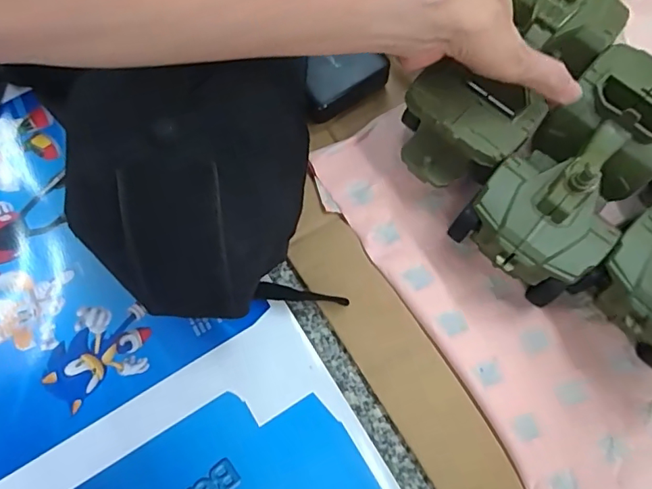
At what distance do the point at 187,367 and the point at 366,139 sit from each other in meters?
0.21

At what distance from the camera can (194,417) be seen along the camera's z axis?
0.33 metres

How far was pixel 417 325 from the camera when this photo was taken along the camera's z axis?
1.141 feet

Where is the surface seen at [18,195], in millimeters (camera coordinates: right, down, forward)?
(-232, -37, 373)

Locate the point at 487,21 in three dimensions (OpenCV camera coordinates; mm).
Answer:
(84, -116, 265)

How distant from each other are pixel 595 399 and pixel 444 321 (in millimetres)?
107

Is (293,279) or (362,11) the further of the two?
(293,279)

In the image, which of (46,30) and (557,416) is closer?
(46,30)

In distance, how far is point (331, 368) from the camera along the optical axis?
1.128ft

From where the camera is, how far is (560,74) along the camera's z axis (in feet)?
0.99

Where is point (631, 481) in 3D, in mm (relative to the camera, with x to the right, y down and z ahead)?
(190, 147, 320)

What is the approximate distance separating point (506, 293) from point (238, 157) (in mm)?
210

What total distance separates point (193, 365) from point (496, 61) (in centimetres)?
26.6

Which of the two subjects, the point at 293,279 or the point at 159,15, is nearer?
the point at 159,15

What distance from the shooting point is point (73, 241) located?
0.36 meters

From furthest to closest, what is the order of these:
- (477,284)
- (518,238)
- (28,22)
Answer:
(477,284) → (518,238) → (28,22)

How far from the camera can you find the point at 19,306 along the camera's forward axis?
13.59 inches

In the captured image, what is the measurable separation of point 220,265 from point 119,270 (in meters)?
0.07

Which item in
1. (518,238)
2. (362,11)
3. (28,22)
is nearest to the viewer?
(28,22)

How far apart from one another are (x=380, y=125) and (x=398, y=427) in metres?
0.22

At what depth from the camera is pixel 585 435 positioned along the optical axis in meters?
0.33

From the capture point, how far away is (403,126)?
1.301ft

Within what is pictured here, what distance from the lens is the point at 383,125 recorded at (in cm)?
39.4
